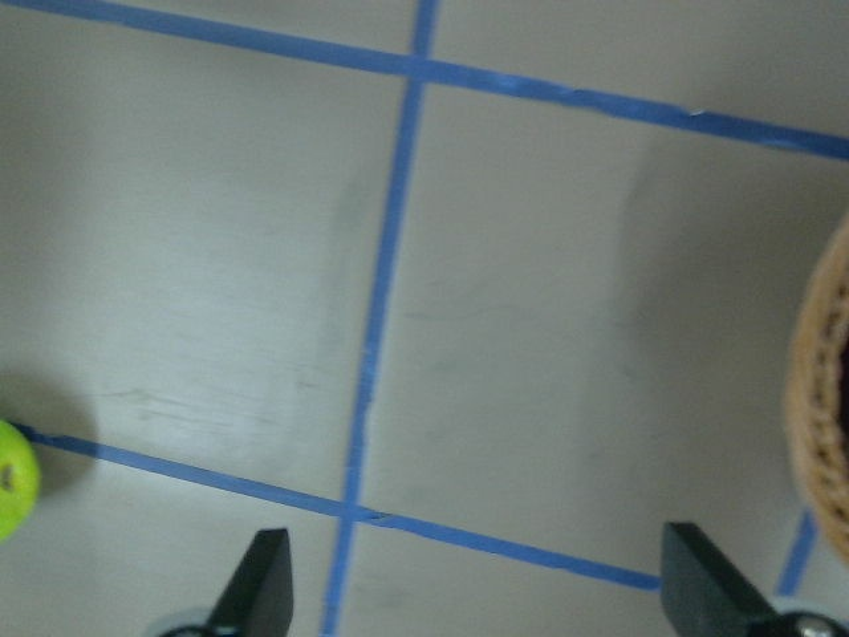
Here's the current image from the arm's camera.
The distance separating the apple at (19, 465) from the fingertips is 29 cm.
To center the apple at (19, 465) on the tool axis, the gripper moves 24 cm left and 4 cm down.
